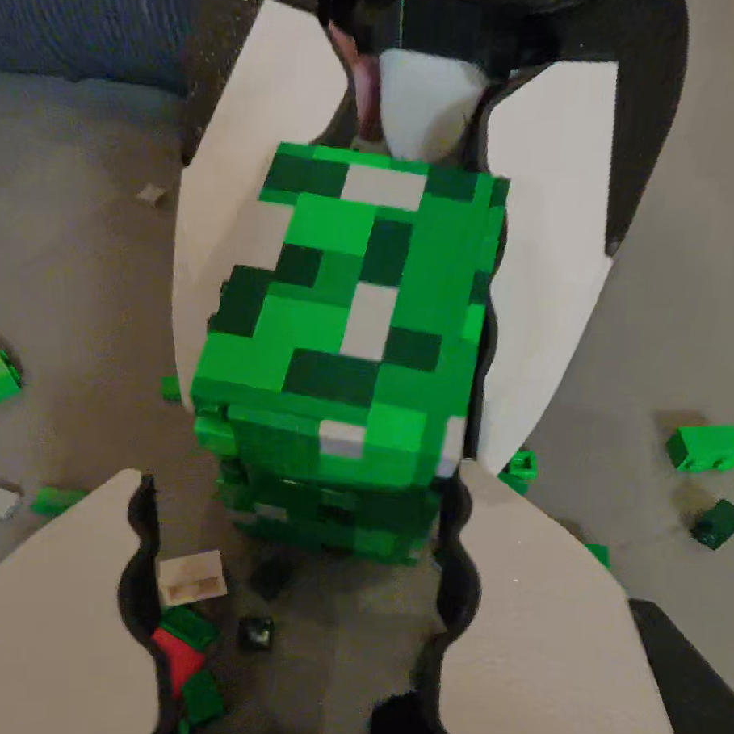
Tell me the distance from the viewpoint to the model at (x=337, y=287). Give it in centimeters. 12.8 centimeters
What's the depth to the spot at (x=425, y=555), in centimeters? 17.3 centimeters
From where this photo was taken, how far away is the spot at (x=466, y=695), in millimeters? 71 millimeters
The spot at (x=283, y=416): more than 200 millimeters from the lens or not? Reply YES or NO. NO
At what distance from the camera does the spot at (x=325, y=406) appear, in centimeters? 11.5 centimeters
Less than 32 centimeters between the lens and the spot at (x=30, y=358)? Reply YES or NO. YES
